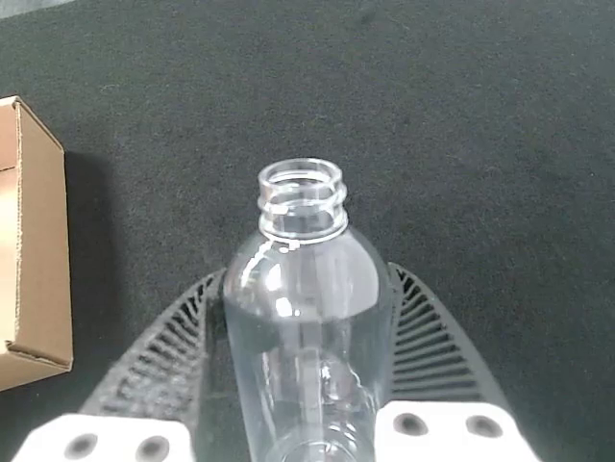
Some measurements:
Tell me the distance from the viewpoint to the point at [420, 369]. In centimetres, please. Leave out the unit. 9.9
For the point at [121, 148] and the point at [24, 356], which is farther from the camera? point at [121, 148]
Say the depth of the point at [78, 387]. In centimetres, please. Leave out the unit. 22.8
Say the depth of the point at [163, 306]. In centimetres, please. Leave out the unit. 24.2
Where along the depth axis is the point at [201, 170], counting from the camera, in centimetres? Leave out the unit. 28.3
What's the distance between the point at [121, 148] and the point at [420, 369], in centimetres? Leave out the unit. 26.5
Give an estimate of the distance between the point at [163, 306] and the point at [24, 356]. In centimetres, please. Leave out the unit. 6.8
